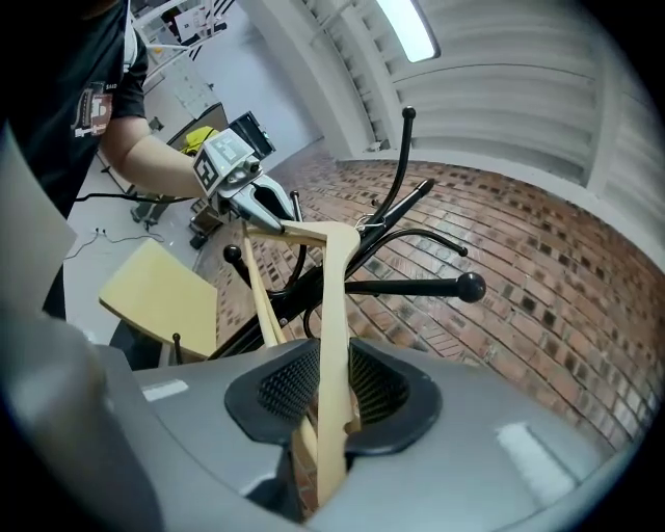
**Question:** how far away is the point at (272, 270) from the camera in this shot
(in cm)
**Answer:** around 89.8 cm

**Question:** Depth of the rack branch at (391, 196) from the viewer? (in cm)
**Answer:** around 25.5 cm

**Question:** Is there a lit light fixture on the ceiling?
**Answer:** Yes, a lit light fixture is visible at the top.

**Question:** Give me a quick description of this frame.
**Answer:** A gripper's black ribbed fingers hold a light wooden hanger near a black coat rack, while a person in a dark shirt works a second gripper device at the left, in a room with a brick surface and a white ceiling.

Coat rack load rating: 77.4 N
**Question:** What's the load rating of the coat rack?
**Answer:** 77.4 N

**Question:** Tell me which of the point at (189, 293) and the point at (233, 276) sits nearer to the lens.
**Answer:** the point at (189, 293)

